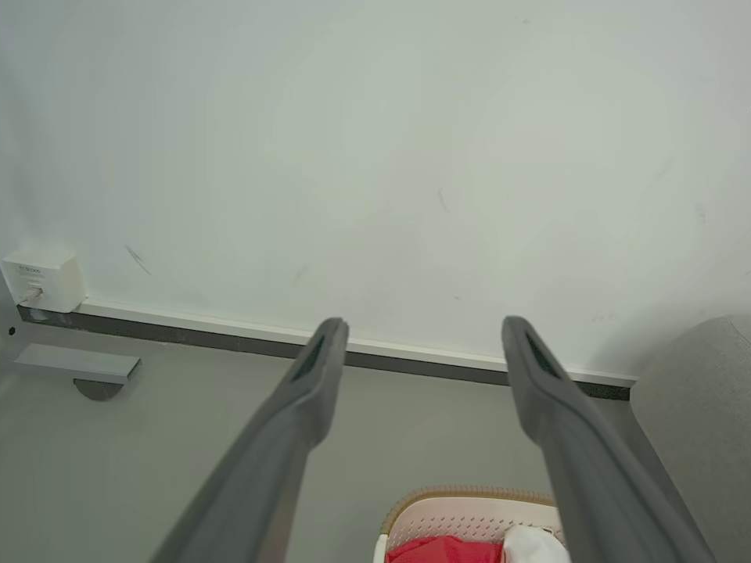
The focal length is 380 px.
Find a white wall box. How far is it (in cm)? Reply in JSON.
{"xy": [44, 279], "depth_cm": 59.2}
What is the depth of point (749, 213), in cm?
61.7
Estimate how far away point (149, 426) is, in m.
0.579
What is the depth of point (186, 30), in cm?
45.7
